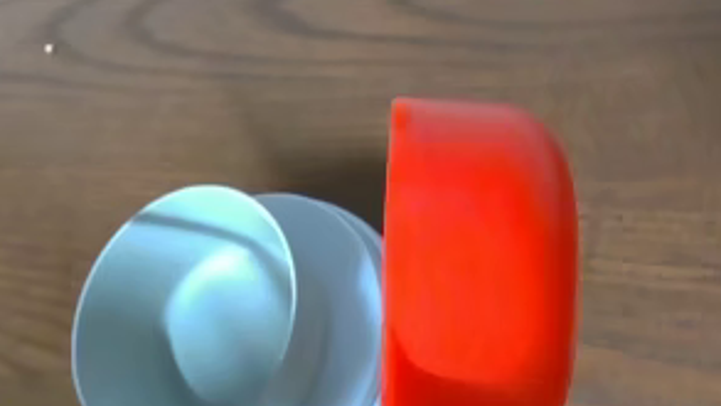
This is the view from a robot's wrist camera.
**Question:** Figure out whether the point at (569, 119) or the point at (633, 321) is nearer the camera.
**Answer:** the point at (633, 321)

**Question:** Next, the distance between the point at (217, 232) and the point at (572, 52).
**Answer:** 0.191 m

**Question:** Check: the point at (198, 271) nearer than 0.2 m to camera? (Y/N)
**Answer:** N

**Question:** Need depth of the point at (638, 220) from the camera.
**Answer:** 0.347 m

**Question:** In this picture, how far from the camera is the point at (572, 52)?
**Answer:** 0.394 m

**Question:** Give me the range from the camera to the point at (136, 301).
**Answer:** 0.384 m

